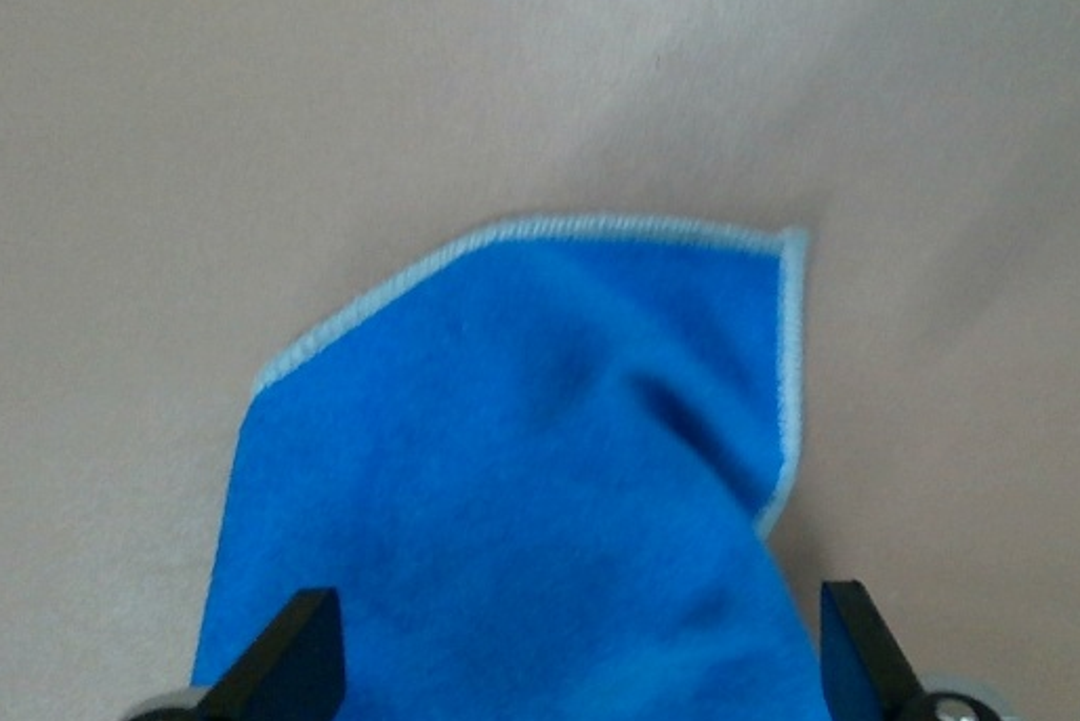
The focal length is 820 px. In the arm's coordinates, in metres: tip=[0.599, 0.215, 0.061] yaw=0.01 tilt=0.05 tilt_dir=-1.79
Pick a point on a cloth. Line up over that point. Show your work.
Cloth: at (530, 452)
Going straight down, the gripper lands at: (598, 493)
Error right in the picture ≈ -0.018 m
Error up in the picture ≈ 0.011 m
Picture right, in the arm's axes = (cos(yaw), sin(yaw)) = (cos(0.01), sin(0.01)) = (1.000, 0.010)
Picture up, in the arm's axes = (-sin(yaw), cos(yaw)) = (-0.010, 1.000)
Move = error right × picture right + error up × picture up = -0.018 × (1.000, 0.010) + 0.011 × (-0.010, 1.000) = (-0.018, 0.011) m
Goal = tip + move = (0.599, 0.215) + (-0.018, 0.011) = (0.581, 0.226) m
Distance to move = √((-0.018)² + 0.011²) = 0.021 m
Already lined up (within 0.02 m)? 0.021 ≥ 0.02, so no
